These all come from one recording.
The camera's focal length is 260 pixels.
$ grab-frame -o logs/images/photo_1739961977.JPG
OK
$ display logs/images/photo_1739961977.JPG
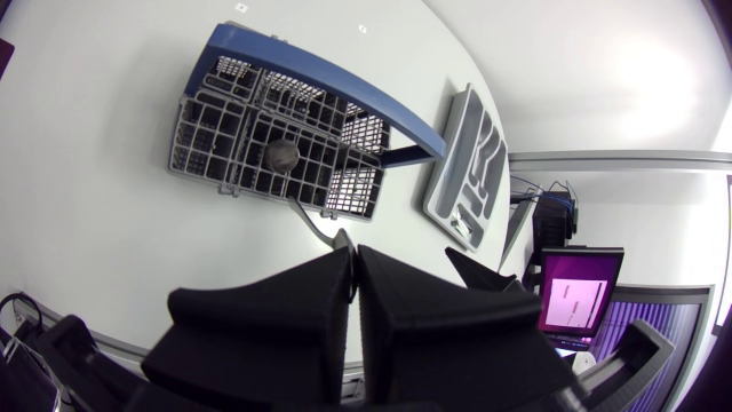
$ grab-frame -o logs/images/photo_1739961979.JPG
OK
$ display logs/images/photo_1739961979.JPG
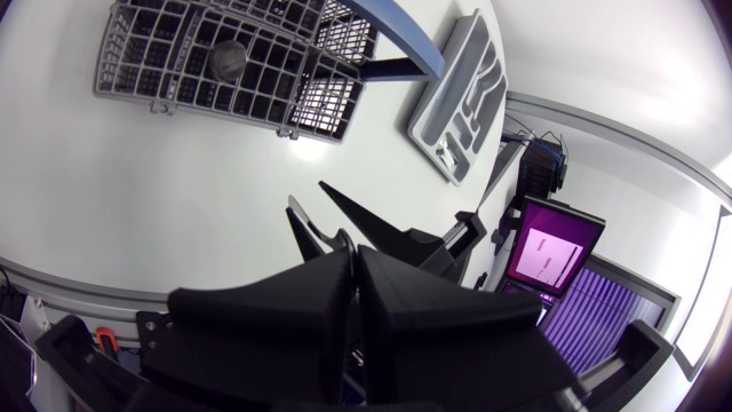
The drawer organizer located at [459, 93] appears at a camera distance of 496 millimeters.
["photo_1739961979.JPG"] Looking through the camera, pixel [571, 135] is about 1126 millimeters away.
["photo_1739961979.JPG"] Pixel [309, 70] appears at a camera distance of 197 millimeters.
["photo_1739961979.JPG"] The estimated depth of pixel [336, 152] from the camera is 389 millimeters.
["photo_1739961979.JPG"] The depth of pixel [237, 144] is 285 millimeters.
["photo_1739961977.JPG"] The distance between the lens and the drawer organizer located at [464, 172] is 563 millimeters.
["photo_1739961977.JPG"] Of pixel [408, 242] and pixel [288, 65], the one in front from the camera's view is pixel [288, 65].
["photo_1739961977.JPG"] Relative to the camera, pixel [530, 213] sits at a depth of 1119 millimeters.
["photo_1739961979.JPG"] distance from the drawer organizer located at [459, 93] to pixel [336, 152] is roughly 308 millimeters
